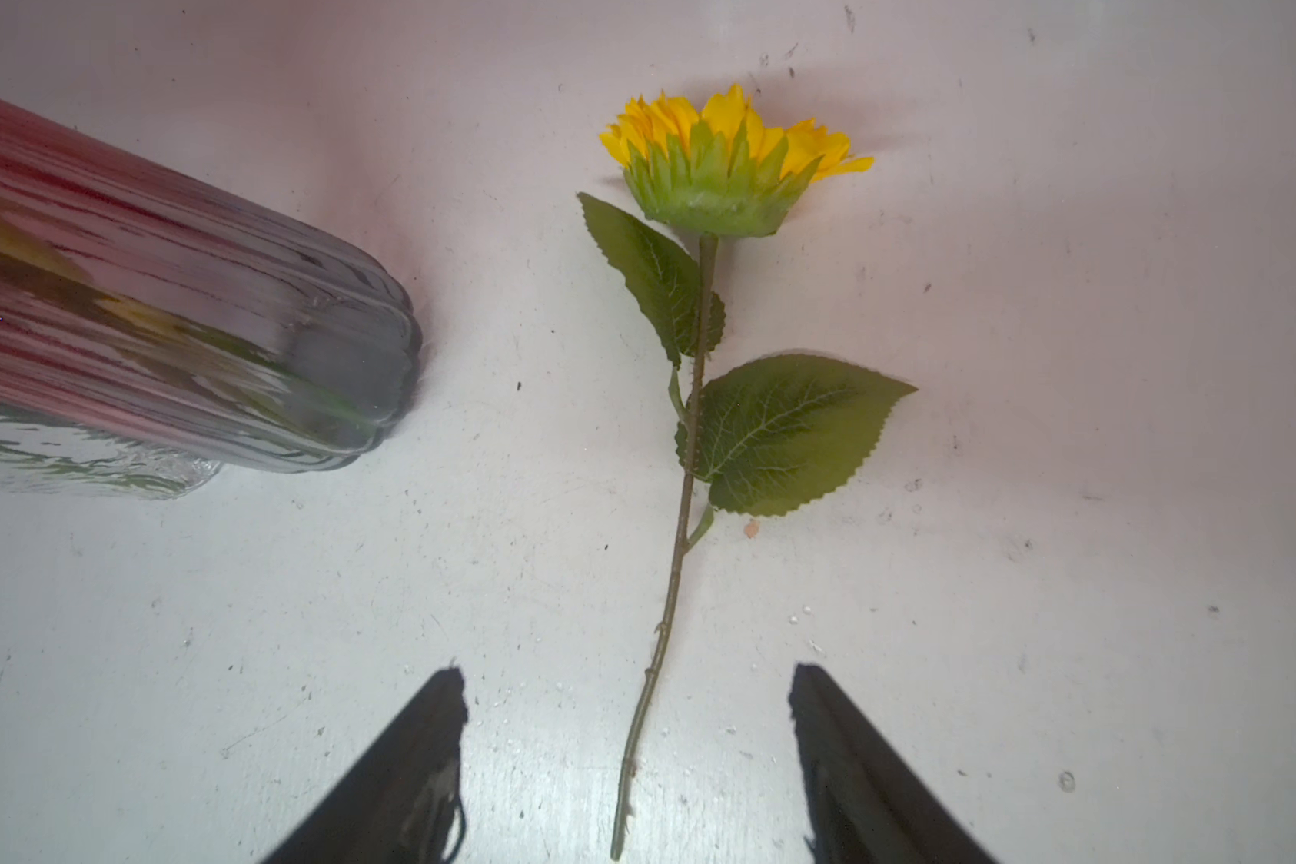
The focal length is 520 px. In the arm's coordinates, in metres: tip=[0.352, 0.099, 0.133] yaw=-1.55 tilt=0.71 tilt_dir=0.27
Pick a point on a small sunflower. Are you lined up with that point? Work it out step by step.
Small sunflower: at (727, 158)
Going straight down, the gripper lands at: (697, 601)
Error right in the picture ≈ 0.020 m
Error up in the picture ≈ 0.144 m
Picture right, in the arm's axes = (cos(yaw), sin(yaw)) = (cos(-1.55), sin(-1.55)) = (0.021, -1.000)
Picture up, in the arm's axes = (-sin(yaw), cos(yaw)) = (1.000, 0.021)
Move = error right * picture right + error up * picture up = 0.020 * (0.021, -1.000) + 0.144 * (1.000, 0.021) = (0.144, -0.017) m
Goal = tip + move = (0.352, 0.099) + (0.144, -0.017) = (0.496, 0.082) m
Length of the move = sqrt(0.144^2 + (-0.017)^2) = 0.145 m
Lined up (within 0.02 m)? 0.145 >= 0.02, so no
